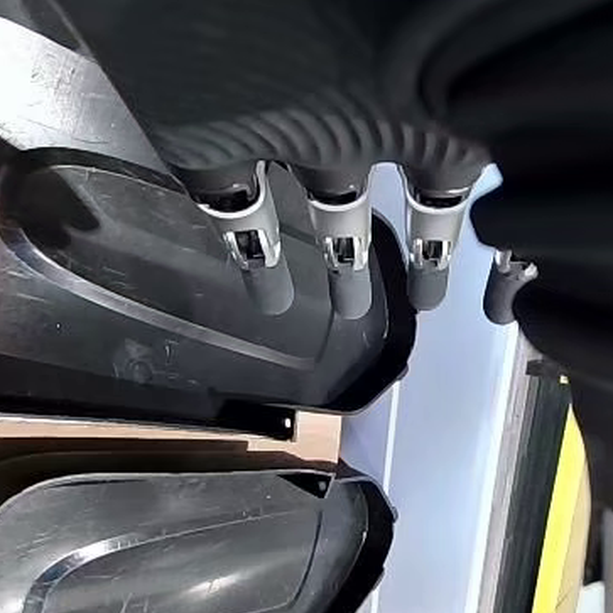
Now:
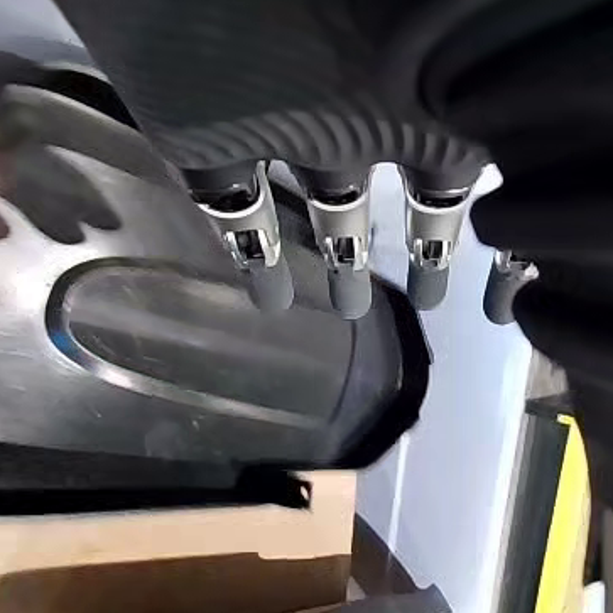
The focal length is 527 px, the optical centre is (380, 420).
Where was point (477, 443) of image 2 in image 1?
[470, 385]
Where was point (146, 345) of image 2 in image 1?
[107, 255]
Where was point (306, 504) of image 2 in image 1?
[289, 434]
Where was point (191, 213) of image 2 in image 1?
hidden
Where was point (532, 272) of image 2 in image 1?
on the gripper
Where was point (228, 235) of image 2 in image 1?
on the gripper
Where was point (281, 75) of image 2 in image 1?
on the gripper
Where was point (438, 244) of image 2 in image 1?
on the gripper
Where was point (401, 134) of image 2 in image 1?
on the gripper
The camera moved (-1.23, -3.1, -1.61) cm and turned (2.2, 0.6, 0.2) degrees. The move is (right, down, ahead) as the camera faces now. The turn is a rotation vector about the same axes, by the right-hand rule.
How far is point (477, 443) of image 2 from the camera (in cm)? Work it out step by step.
Same point in image 1: (470, 385)
Lens distortion: small
Without the rotation = (470, 385) rotated by (-2.2, -0.6, -0.2) degrees = (464, 405)
Shift in y = 405 - 443 = -38 px
Pixels from centre = 405 - 420 = -15 px
Depth = (focal length · move down - pixels from centre · move ahead) / shift = (527 · (-3.1) - (-15) · (-1.61)) / (-38) = (-1633.7 - 24.15) / (-38) = -1657.85 / (-38) = 43.6 cm
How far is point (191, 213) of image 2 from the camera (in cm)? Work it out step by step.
Same point in image 1: hidden, so can't triangulate
Depth ≈ 28.9 cm
